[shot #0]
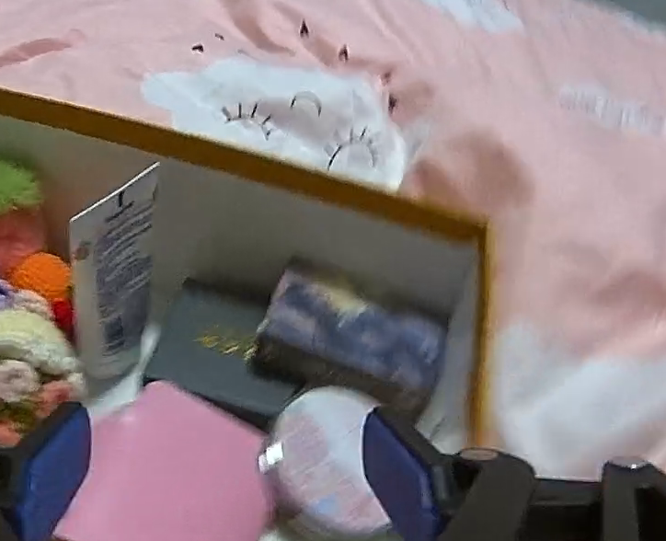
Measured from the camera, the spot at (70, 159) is 0.341 m away.
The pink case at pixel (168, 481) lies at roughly 0.251 m from the camera.
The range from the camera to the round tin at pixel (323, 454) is 0.282 m.
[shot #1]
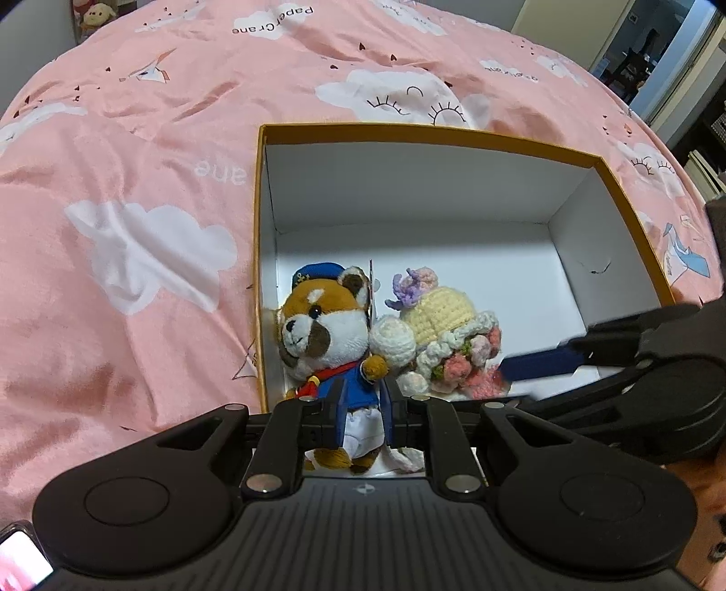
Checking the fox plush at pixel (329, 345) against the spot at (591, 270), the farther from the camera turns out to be the spot at (591, 270).
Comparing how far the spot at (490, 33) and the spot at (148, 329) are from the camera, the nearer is the spot at (148, 329).
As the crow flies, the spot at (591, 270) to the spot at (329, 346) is 0.264 m.
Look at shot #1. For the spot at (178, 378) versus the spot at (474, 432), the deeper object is the spot at (178, 378).
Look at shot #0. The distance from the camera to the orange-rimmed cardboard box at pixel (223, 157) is 0.326 m.
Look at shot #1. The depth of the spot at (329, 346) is 0.188 m.
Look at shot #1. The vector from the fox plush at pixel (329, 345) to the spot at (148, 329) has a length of 0.122 m.
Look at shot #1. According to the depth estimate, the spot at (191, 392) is 0.183 m from the camera.
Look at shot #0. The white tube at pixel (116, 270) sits 0.304 m from the camera.
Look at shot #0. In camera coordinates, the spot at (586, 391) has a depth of 0.358 m.
